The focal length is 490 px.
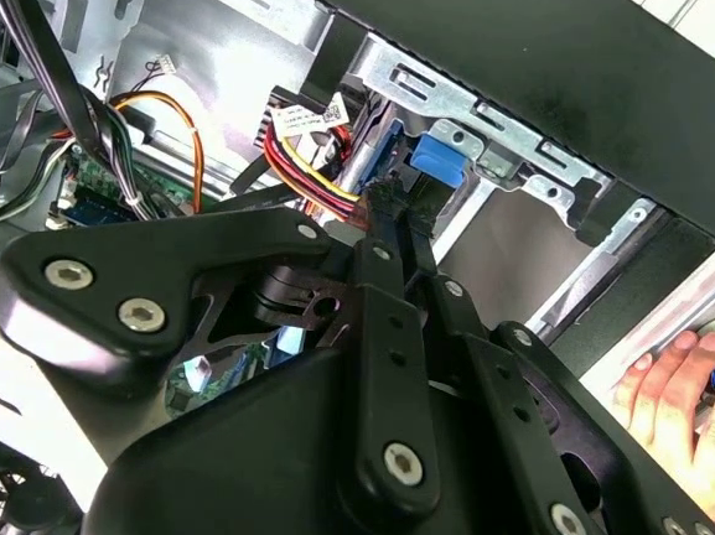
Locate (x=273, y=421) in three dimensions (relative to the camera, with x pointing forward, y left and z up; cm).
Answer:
(6.9, 1.2, -2.2)

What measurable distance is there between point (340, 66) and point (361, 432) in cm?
9.9

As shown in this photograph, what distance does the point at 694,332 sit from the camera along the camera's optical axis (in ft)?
1.212

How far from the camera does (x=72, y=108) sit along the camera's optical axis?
184mm

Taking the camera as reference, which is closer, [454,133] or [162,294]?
[162,294]

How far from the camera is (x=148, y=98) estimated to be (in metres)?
0.274

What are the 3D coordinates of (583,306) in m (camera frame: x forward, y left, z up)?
(0.161, -0.073, -0.013)

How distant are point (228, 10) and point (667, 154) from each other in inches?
9.44

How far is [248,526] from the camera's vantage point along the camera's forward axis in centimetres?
5.6

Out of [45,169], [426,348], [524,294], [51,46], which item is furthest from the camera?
[45,169]

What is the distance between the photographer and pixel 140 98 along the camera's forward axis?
0.272 meters

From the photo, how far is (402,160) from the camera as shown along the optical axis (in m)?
0.157

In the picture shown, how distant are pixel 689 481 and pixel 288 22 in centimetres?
41.7

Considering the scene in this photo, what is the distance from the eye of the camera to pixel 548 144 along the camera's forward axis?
0.137 m

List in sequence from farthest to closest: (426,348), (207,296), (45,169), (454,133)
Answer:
1. (45,169)
2. (454,133)
3. (426,348)
4. (207,296)

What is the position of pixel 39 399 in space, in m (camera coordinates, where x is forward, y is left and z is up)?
(0.066, 0.044, -0.018)

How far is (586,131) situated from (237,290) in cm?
10.0

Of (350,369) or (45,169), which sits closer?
(350,369)

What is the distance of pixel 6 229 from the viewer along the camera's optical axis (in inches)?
13.24

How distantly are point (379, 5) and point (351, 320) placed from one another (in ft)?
0.256

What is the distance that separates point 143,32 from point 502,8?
0.240 meters

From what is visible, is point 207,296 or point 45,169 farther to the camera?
point 45,169

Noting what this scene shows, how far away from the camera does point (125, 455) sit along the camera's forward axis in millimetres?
58
